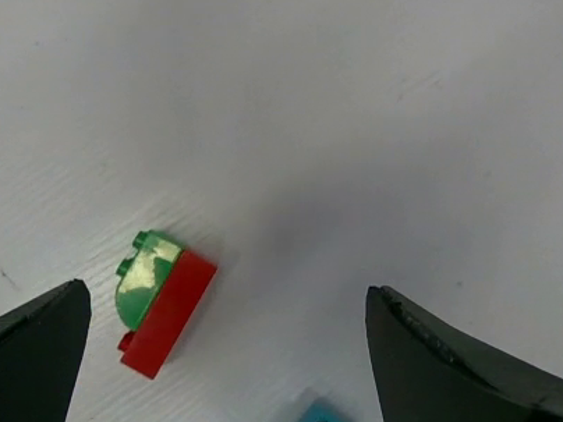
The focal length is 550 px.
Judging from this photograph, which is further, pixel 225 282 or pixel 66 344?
pixel 225 282

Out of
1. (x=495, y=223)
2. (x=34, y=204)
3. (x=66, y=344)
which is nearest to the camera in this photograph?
(x=66, y=344)

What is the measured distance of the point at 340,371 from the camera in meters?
0.30

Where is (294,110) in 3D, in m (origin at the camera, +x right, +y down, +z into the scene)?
(0.007, -0.055, 0.304)

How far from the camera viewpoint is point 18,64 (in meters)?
0.29

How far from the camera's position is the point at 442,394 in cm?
9.4

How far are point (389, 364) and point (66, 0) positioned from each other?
26.6cm

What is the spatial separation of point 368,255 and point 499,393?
0.23 m

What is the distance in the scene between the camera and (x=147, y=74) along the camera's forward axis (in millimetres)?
297

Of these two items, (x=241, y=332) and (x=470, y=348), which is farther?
(x=241, y=332)

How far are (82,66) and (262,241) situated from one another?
0.450 ft

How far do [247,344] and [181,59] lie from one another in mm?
160

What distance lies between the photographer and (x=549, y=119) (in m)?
0.32

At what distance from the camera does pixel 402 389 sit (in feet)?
0.39

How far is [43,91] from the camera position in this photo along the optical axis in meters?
0.29

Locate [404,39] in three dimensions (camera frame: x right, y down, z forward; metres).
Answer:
(0.069, -0.096, 0.312)

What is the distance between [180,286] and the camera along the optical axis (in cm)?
26.3

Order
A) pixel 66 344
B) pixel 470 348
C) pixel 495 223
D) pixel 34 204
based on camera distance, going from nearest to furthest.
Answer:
pixel 470 348, pixel 66 344, pixel 34 204, pixel 495 223

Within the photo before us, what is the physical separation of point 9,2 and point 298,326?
9.37 inches

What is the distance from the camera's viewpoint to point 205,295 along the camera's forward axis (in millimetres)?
294

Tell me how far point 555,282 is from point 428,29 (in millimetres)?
159

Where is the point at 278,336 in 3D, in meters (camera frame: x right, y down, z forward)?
(-0.002, 0.069, 0.297)

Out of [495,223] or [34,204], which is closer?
[34,204]
